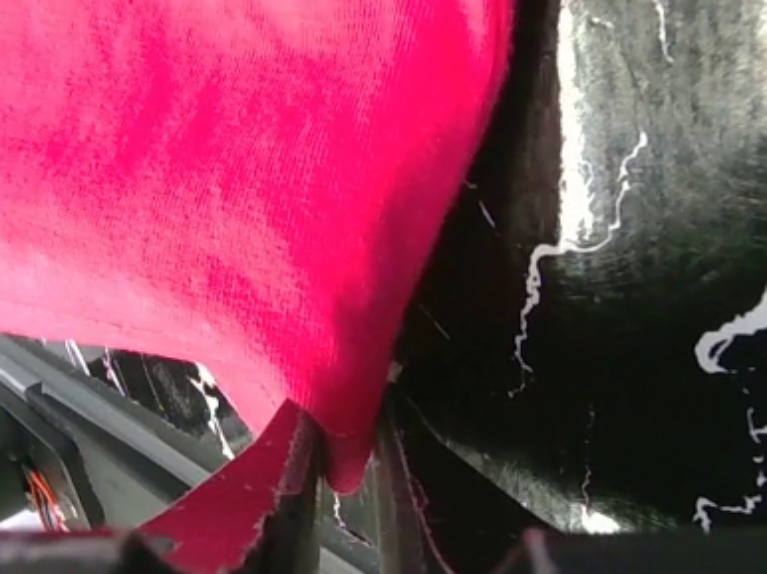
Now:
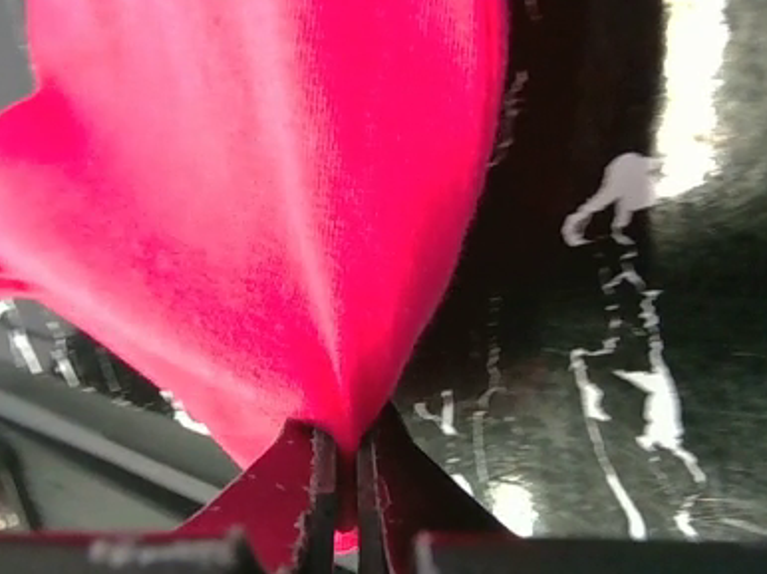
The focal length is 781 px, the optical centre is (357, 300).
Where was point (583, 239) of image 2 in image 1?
[722, 367]
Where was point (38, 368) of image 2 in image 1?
[87, 371]
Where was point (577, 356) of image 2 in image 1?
[702, 506]
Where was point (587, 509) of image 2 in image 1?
out of view
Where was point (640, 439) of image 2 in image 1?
out of view
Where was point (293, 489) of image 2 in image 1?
on the gripper
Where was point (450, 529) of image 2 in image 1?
on the gripper
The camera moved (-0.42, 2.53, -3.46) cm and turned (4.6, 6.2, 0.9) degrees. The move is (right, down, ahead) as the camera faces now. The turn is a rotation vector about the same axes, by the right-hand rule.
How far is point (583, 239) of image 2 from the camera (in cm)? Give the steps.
In image 1: (722, 367)
Lens distortion: small
Corrected for the turn = (722, 367) rotated by (-4.6, -6.2, -0.9) degrees = (628, 422)
Disparity in y = 422 − 239 = 183 px
Pixels from centre = 422 − 300 = 122 px
Depth = (focal length × move down − pixels from centre × move ahead) / disparity = (781 × 2.53 − 122 × (-3.46)) / 183 = (1975.93 − (-422.12)) / 183 = 2398.05 / 183 = 13.1 cm
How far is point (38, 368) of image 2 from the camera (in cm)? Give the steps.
In image 1: (87, 371)
Lens distortion: small
Corrected for the turn = (87, 371) rotated by (-4.6, -6.2, -0.9) degrees = (-14, 445)
Disparity in y = 445 − 368 = 77 px
Pixels from centre = 445 − 300 = 145 px
Depth = (focal length × move down − pixels from centre × move ahead) / disparity = (781 × 2.53 − 145 × (-3.46)) / 77 = (1975.93 − (-501.7)) / 77 = 2477.63 / 77 = 32.2 cm
